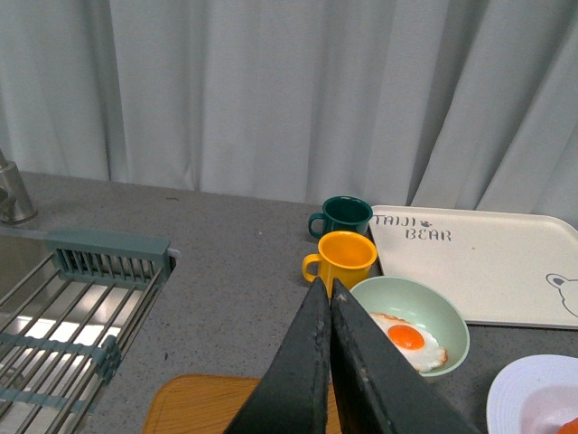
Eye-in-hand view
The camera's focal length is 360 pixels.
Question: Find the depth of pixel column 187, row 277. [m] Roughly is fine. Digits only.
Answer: 0.51

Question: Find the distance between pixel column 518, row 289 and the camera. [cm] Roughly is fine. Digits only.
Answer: 53

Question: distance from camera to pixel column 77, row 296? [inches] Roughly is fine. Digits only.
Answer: 21

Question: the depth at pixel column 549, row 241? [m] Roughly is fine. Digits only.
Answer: 0.63

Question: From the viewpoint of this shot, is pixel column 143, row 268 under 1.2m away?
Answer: Yes

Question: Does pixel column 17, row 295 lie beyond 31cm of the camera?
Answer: Yes

